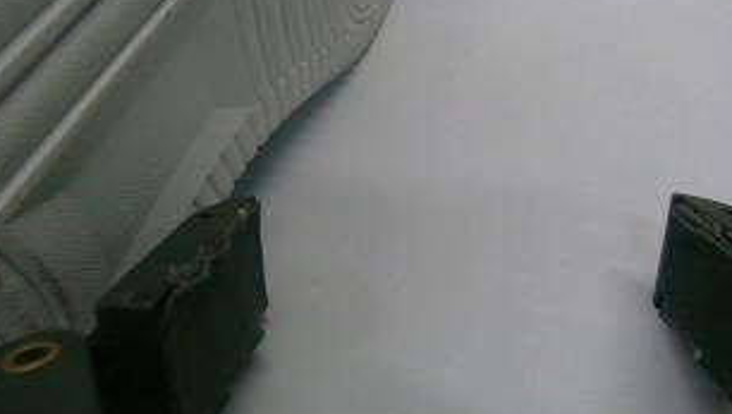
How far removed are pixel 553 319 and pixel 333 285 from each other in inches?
1.80

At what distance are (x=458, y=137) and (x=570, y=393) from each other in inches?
2.75

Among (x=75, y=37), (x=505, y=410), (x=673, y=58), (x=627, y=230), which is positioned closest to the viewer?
(x=75, y=37)

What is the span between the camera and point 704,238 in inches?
2.91

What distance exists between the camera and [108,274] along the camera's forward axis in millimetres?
83

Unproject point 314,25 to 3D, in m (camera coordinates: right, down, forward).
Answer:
(-0.012, -0.044, 0.127)

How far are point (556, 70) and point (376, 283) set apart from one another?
0.088m

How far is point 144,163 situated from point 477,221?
6.9 centimetres

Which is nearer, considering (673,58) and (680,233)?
(680,233)

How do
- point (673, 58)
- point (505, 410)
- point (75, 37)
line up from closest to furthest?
point (75, 37), point (505, 410), point (673, 58)

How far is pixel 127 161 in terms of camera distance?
3.31 inches

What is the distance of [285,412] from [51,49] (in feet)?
0.223

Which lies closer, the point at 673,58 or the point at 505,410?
the point at 505,410

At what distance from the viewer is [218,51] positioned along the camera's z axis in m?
0.098

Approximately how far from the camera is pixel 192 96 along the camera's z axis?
9.5 cm

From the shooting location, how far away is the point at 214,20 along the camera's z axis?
95 mm

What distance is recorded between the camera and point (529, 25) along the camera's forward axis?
16.7cm

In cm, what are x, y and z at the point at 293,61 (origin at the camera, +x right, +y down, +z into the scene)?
(-1.6, -3.4, 12.1)

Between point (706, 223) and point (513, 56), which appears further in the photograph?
point (513, 56)

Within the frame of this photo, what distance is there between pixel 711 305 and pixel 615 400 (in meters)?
0.027

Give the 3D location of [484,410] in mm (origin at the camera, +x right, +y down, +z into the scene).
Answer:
(21, 36, 92)

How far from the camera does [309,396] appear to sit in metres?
0.098

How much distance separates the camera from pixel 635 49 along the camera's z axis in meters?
0.153
